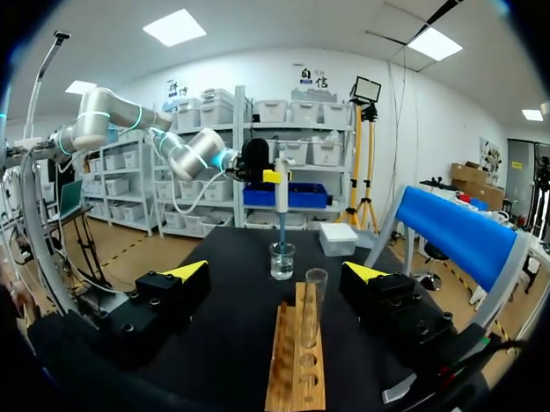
the spot at (194, 336) camera distance (m):
0.26
depth to the spot at (305, 309) (m):
0.17
distance the spot at (361, 157) to the spot at (363, 148) (m):
0.13
